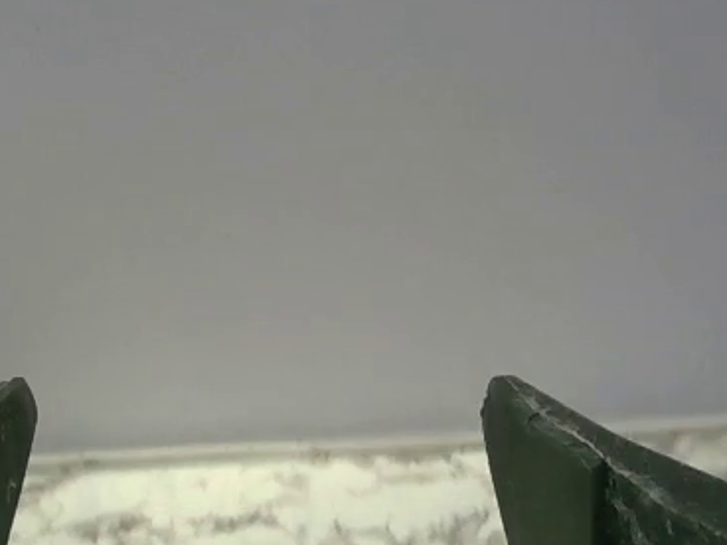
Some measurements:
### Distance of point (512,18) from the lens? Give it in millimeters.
It's roughly 559 millimeters from the lens.

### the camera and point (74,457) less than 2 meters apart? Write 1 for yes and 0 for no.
1

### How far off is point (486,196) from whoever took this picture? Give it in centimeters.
65.3 centimeters, roughly.

